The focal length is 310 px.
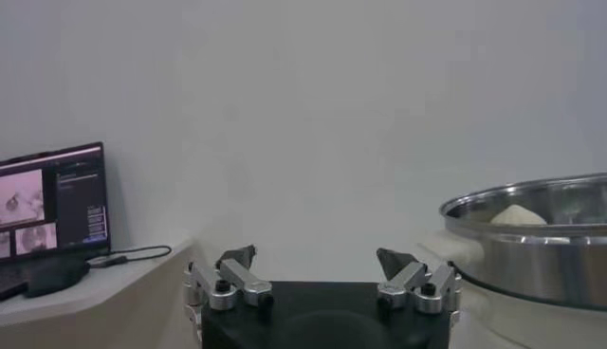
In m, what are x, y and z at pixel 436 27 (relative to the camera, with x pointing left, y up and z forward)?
(-0.285, 0.321, 0.670)

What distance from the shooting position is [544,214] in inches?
18.61

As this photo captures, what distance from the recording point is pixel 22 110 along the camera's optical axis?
0.751 meters

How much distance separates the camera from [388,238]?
2.305 feet

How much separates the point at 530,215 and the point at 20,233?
1008 mm

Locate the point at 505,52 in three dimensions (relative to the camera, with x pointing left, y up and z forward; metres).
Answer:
(-0.430, 0.263, 0.660)

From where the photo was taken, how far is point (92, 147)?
0.720 metres

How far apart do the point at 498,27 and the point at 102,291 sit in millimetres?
870

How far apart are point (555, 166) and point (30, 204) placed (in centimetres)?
118.6

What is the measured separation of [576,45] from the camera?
0.650 m

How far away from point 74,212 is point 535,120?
1047 millimetres

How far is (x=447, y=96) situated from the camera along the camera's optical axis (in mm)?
674

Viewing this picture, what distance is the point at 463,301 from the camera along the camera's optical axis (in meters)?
0.359

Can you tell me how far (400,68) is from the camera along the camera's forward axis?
26.76 inches

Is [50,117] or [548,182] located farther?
[50,117]

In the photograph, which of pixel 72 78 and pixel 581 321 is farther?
pixel 72 78

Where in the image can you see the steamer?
(541, 242)

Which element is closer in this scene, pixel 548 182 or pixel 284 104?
pixel 548 182
